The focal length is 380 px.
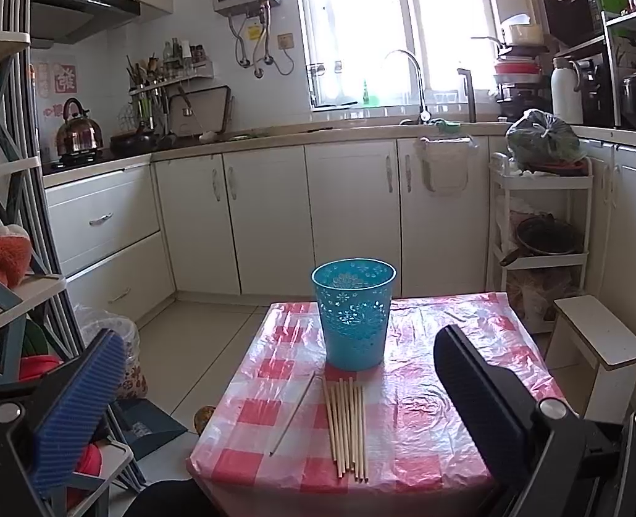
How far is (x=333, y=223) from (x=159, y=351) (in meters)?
0.922

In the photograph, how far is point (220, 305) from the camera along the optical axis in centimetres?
187.0

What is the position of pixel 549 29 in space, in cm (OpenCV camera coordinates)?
(106.4, -96.4, 121.5)

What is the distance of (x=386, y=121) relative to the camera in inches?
73.97

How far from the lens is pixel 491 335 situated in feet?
2.198

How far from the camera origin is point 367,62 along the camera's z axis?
1.883m

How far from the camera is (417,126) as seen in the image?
1.381 metres

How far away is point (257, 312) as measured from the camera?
1.770m

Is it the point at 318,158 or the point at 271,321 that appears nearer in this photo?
the point at 271,321

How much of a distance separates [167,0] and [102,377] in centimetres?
249.2

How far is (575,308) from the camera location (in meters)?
0.993

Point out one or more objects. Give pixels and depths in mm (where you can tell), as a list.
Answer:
- red-and-white checked cover (435, 424): 478 mm
- small white stool (601, 338)
- blue perforated plastic cup (354, 313): 579 mm

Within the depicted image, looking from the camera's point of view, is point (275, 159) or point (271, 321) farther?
point (275, 159)

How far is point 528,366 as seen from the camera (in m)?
0.552

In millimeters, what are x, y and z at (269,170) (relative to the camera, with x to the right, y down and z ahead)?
(-204, -371, 1570)

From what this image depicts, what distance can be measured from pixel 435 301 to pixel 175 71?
1919 mm

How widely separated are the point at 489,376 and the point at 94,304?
5.024ft

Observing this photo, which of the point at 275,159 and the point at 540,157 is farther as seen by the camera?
the point at 275,159
